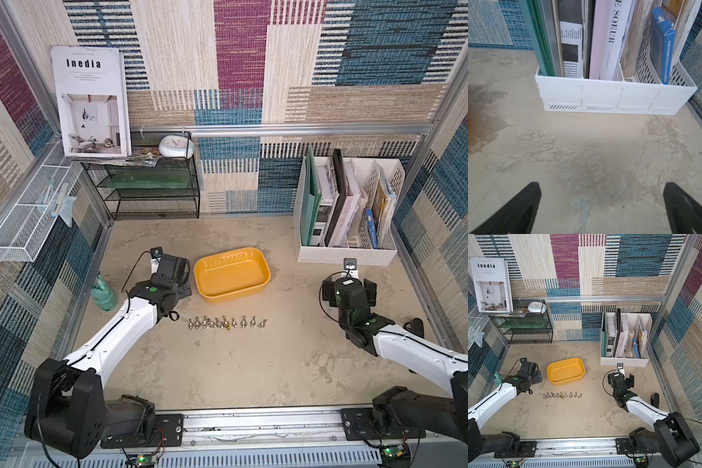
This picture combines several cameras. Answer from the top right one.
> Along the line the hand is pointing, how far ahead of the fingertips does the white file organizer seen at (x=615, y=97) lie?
About 20.8 cm.
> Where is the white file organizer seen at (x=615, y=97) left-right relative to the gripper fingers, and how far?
Right 2.8 cm.
